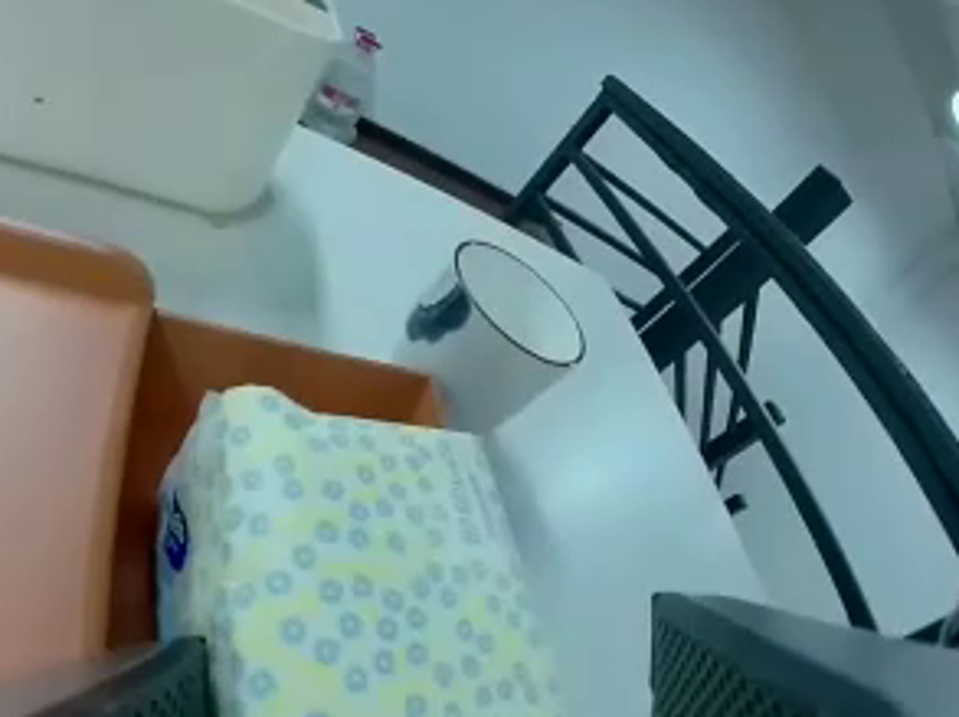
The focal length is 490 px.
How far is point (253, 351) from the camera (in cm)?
16.7
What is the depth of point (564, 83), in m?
2.08
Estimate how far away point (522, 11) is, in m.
1.86
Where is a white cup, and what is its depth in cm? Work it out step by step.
Pixel: (489, 332)
Opposite edges: (439, 279), (535, 396)
Span in the image = √((535 − 439)² + (396 − 279)²) = 151 px
Real span ≈ 6.4 cm
Distance = focal length × real span / span in the image = 490 × 6.4 / 151 = 20.8 cm
